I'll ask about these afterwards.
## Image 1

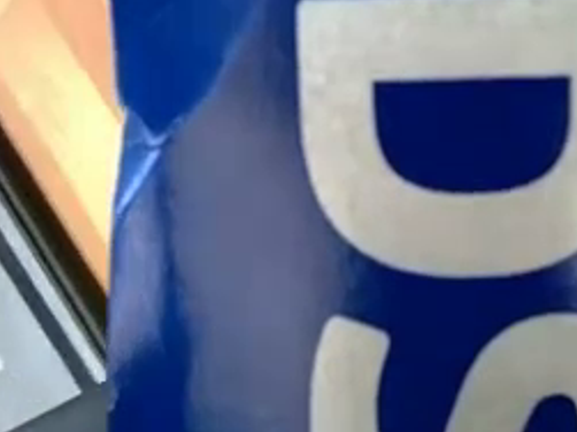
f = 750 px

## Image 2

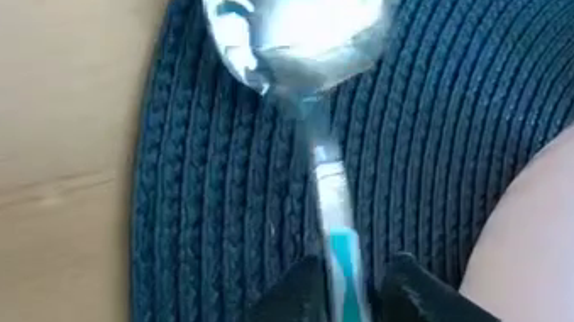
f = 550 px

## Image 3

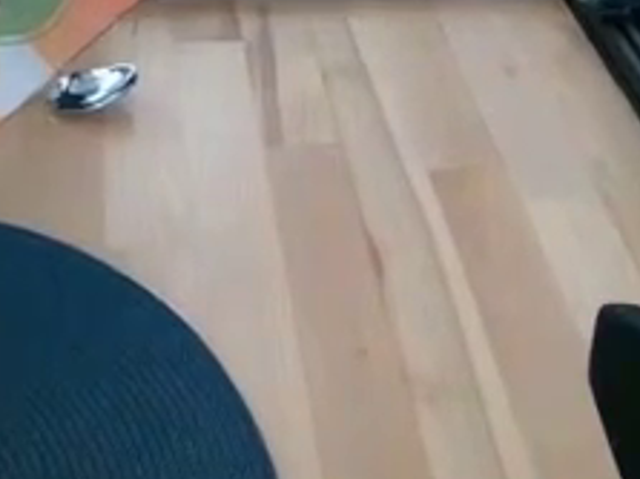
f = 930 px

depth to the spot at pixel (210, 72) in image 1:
57 millimeters.
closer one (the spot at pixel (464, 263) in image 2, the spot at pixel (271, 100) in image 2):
The spot at pixel (271, 100) in image 2.
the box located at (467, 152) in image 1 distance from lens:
53 millimeters.
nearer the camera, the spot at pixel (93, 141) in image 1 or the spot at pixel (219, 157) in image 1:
The spot at pixel (219, 157) in image 1.
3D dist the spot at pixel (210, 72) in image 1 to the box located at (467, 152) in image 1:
20 millimeters.
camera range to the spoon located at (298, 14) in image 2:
115 millimeters.
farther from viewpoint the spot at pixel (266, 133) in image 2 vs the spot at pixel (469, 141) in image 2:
The spot at pixel (469, 141) in image 2.
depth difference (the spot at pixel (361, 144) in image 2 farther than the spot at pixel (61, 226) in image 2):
30 millimeters.
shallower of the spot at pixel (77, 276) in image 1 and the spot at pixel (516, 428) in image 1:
The spot at pixel (516, 428) in image 1.
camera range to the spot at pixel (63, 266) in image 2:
99 millimeters.
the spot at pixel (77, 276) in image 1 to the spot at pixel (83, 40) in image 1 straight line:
167 millimeters.
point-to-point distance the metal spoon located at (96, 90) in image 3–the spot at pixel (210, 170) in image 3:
89 millimeters.
